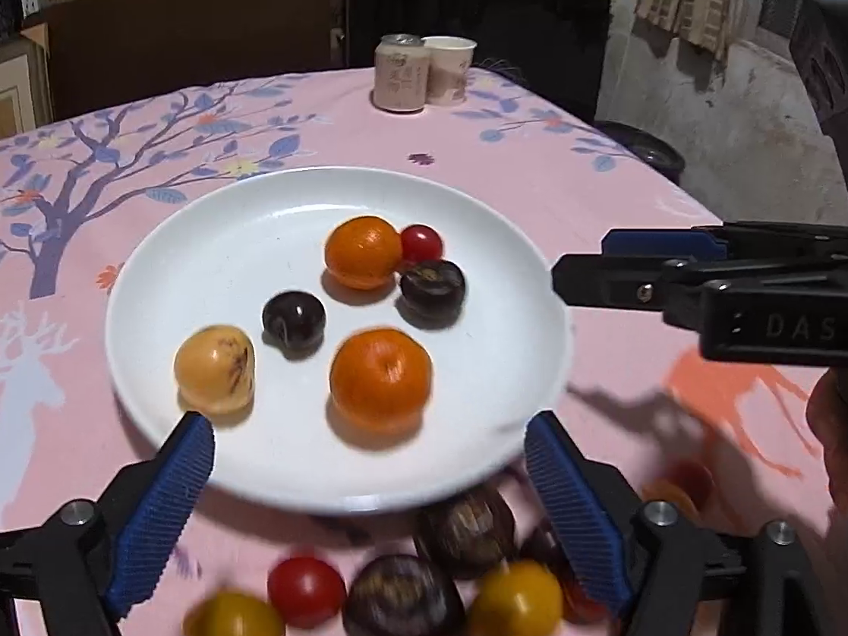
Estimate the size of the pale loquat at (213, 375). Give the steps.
Actual size ~ 4.1 cm
Edge pixels: (213, 325), (213, 414)
Apparent size = 414 - 325 = 89 px
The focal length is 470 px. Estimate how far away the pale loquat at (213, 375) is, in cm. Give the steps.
Depth = focal length * actual size / apparent size = 470 * 4.1 / 89 = 21.7 cm
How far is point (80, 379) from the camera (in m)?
0.231
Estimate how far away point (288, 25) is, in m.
1.174
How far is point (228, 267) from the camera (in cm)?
29.7
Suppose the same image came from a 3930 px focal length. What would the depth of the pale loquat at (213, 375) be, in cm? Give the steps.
Depth = focal length * actual size / apparent size = 3930 * 4.1 / 89 = 181.0 cm
